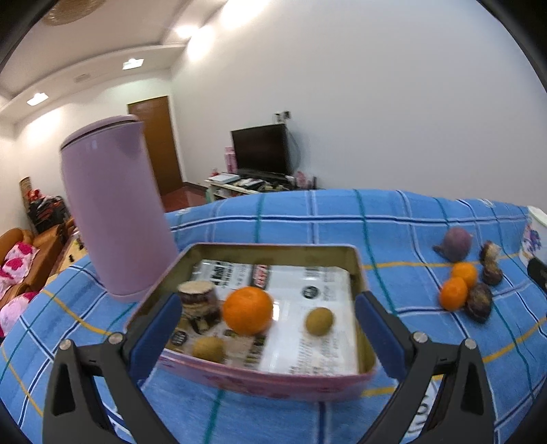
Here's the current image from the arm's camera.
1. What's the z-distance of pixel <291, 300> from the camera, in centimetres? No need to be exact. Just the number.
22
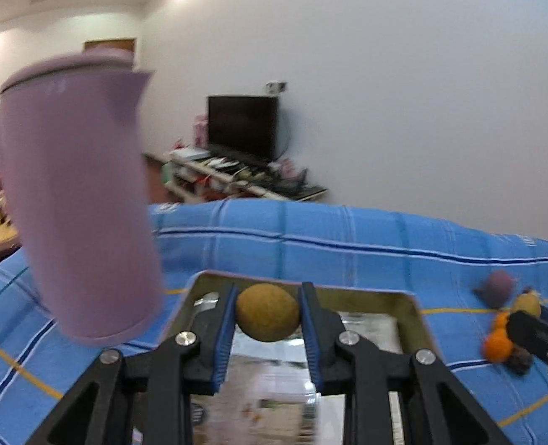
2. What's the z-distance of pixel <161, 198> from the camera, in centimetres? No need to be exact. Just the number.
239
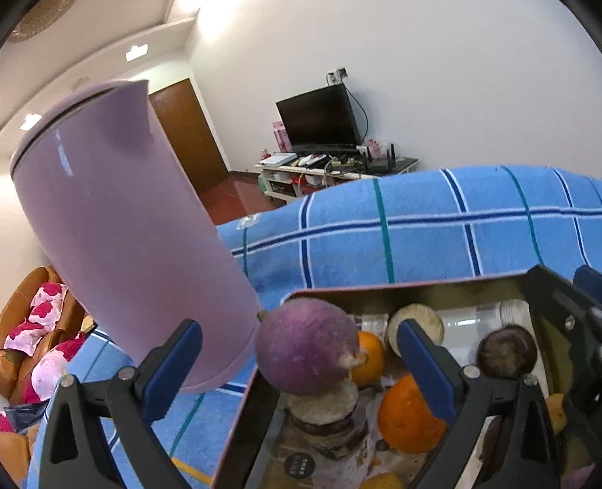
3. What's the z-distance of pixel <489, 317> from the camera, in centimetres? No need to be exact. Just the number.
13
